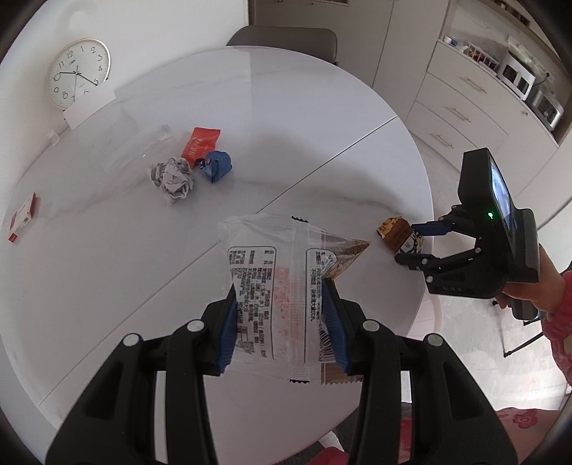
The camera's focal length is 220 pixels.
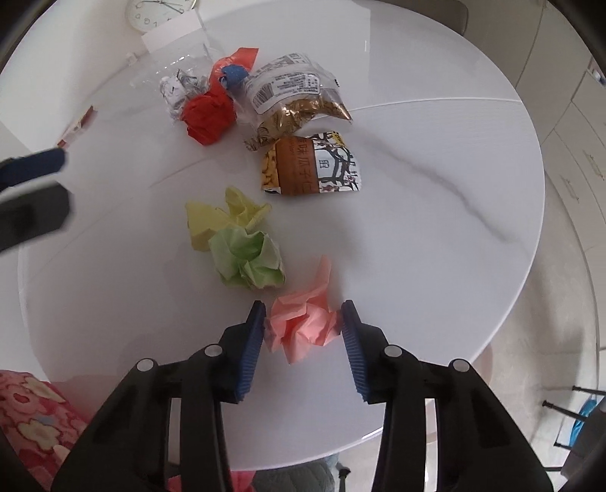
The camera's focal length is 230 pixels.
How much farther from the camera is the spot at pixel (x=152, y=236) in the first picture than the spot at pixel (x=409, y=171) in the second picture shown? 9.5cm
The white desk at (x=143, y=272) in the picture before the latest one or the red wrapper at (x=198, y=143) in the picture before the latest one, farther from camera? the red wrapper
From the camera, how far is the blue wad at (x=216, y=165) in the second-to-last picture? 26.6cm
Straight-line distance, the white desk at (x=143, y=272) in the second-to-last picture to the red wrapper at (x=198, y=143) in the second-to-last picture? 20.0cm
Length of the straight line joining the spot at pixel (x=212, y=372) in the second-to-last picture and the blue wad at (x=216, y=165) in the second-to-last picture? 25.3cm
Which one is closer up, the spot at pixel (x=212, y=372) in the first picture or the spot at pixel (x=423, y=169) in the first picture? the spot at pixel (x=212, y=372) in the first picture
